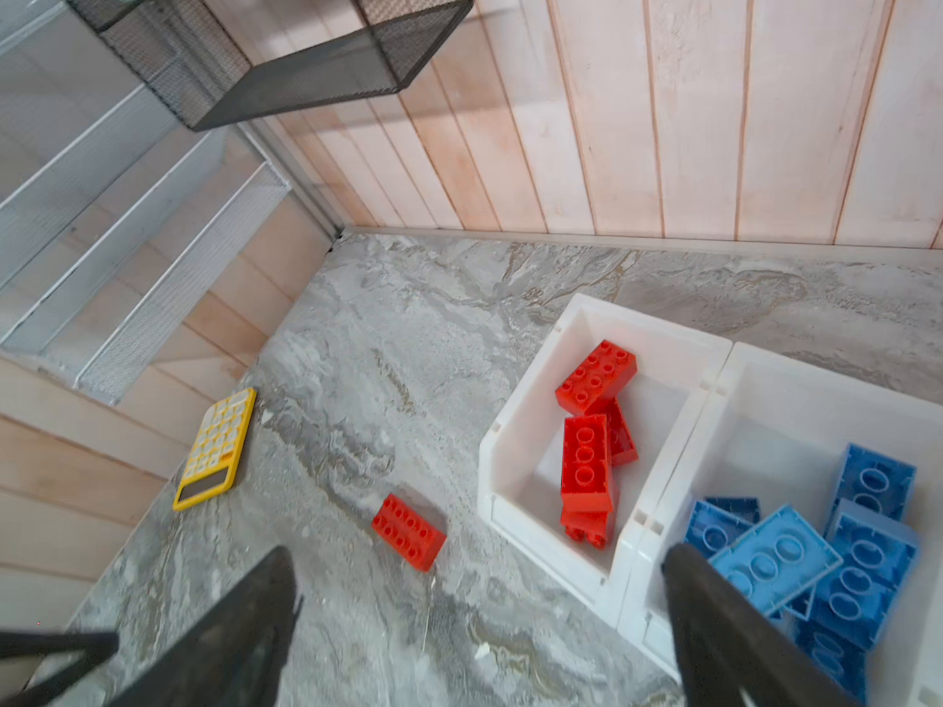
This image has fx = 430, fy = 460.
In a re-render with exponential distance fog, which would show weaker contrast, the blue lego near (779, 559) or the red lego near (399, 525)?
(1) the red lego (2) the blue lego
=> (1) the red lego
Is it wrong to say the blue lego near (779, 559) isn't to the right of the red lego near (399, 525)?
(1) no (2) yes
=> (2) yes
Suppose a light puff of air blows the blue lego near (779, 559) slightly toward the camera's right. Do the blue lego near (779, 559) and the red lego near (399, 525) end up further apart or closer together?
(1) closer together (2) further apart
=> (2) further apart
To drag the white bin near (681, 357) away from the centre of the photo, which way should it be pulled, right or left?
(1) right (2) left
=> (1) right
